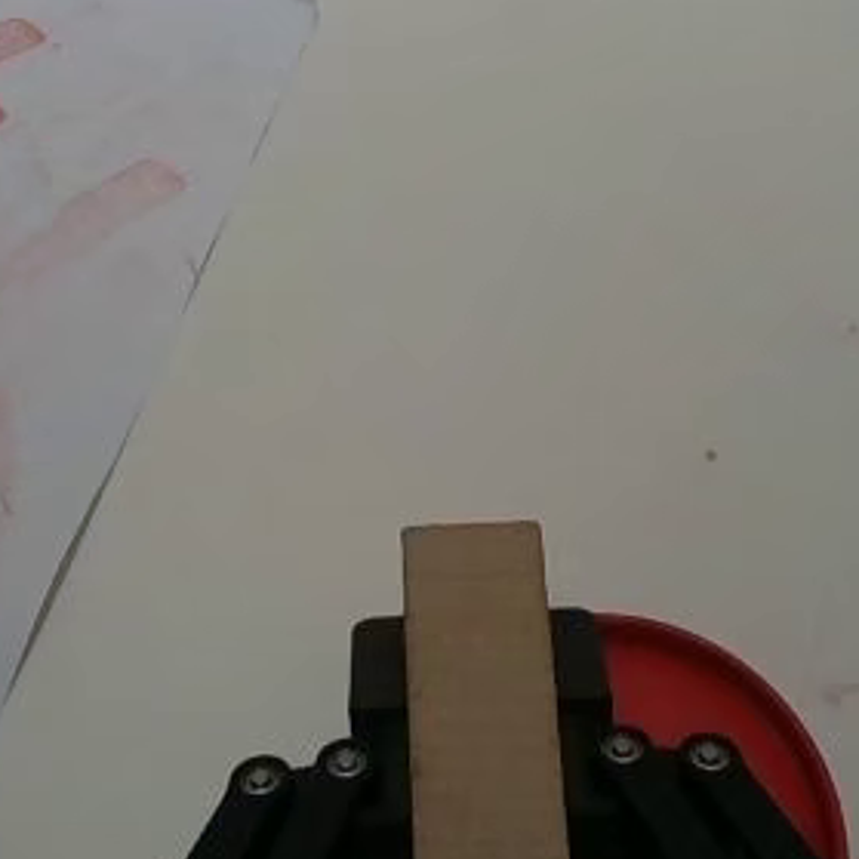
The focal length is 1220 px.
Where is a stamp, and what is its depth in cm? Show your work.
Position in the image: (478, 712)
Edge pixels: (411, 714), (556, 707)
Size in pixels = √((556 - 411)² + (714 - 707)²) = 145 px
True size ≈ 1.7 cm
Distance = focal length · true size / size in pixels = 1220 · 1.7 / 145 = 14.3 cm
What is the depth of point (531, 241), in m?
0.24
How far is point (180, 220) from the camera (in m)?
0.24
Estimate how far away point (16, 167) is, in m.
0.24
